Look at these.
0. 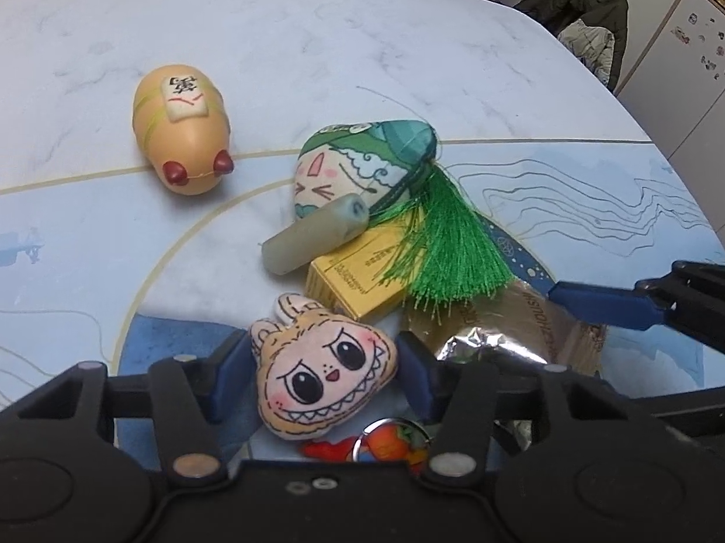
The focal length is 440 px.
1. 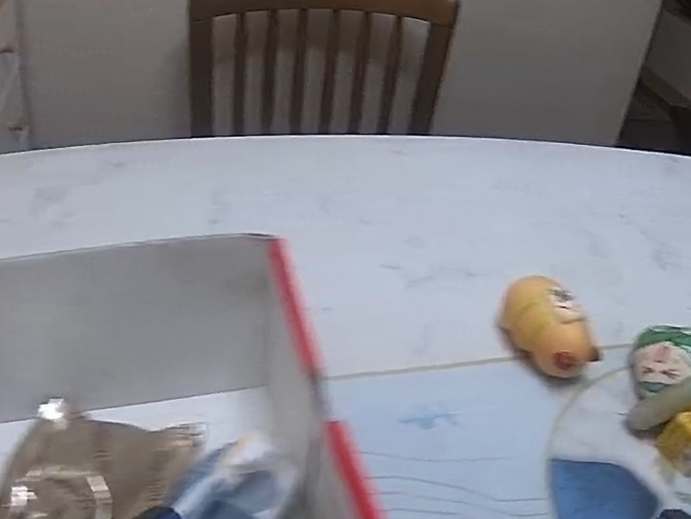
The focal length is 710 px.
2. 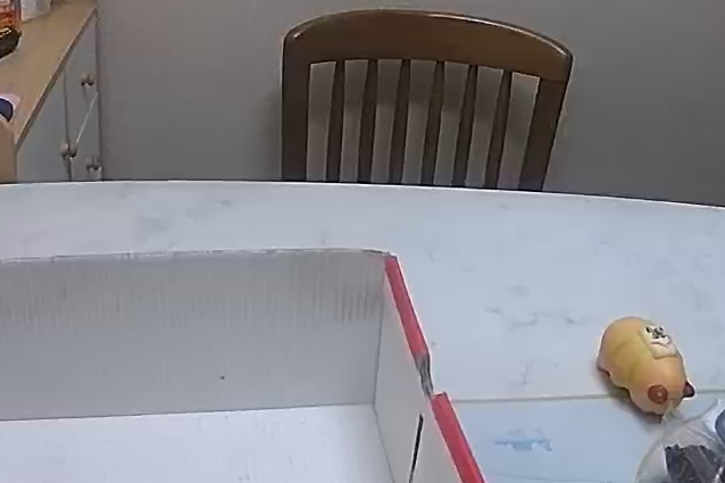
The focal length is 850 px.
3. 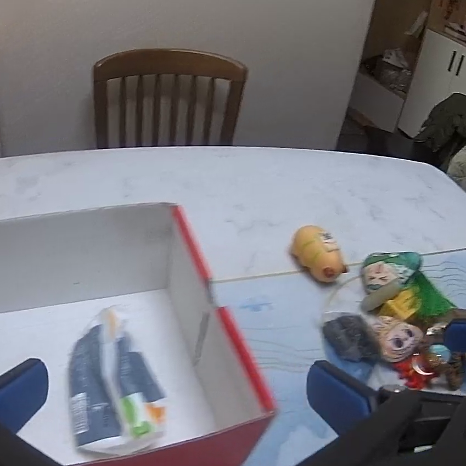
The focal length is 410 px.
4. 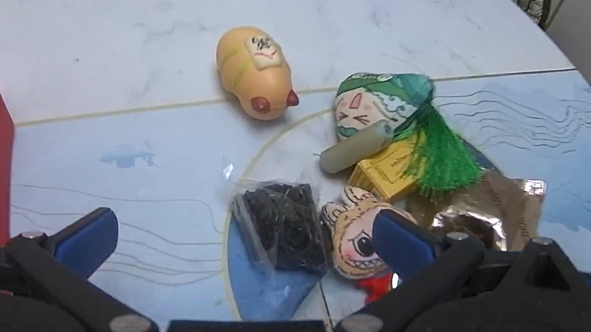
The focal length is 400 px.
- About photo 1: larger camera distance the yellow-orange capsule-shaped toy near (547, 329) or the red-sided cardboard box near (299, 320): the yellow-orange capsule-shaped toy
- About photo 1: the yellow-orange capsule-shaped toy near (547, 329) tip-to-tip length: 74 mm
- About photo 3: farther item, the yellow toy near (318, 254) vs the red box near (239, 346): the yellow toy
